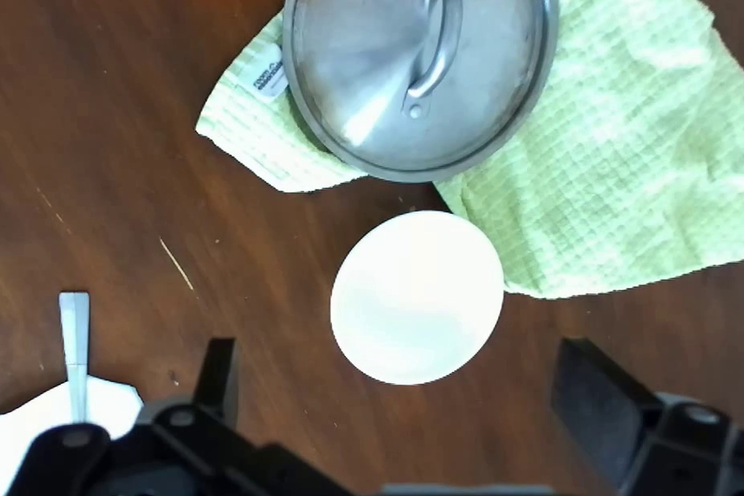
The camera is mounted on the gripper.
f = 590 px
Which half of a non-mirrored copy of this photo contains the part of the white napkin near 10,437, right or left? Left
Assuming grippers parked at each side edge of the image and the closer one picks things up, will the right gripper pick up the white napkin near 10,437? No
